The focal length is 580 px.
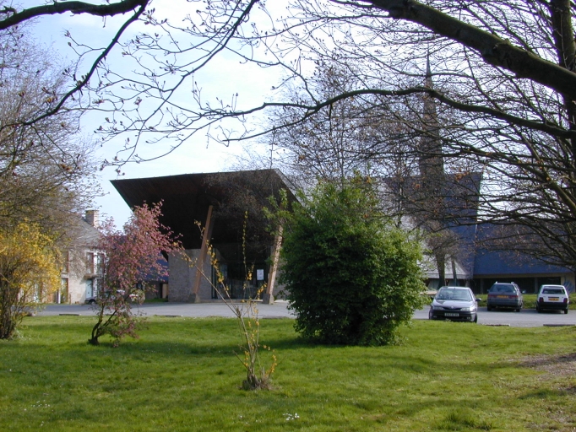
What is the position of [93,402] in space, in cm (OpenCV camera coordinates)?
(-264, 254, 793)

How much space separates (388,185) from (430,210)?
134 cm

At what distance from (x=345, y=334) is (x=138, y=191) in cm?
2788

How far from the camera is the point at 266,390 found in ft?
27.2

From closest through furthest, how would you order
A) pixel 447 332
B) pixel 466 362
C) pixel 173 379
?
pixel 173 379 < pixel 466 362 < pixel 447 332

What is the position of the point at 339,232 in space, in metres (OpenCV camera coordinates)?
(1.19, 0.38, 13.34)

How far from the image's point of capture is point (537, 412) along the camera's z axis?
23.7 feet

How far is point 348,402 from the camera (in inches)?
296

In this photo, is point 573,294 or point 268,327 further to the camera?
point 573,294

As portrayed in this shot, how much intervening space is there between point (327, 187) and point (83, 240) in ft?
66.5

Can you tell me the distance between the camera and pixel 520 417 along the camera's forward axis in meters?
6.94

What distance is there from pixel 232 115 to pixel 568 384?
6.86 metres

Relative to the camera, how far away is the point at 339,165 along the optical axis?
874cm

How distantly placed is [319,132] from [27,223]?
10098 mm

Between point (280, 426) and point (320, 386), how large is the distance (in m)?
2.35

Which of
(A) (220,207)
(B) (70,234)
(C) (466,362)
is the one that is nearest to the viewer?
(C) (466,362)

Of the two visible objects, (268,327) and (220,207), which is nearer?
(268,327)

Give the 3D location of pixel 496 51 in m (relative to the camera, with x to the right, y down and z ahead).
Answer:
(1.52, -1.20, 4.27)

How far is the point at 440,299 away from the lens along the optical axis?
77.0 ft

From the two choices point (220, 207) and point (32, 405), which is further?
point (220, 207)

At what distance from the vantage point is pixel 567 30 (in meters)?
7.88

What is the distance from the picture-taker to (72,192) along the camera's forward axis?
17.8m

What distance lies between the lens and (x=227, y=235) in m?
42.7
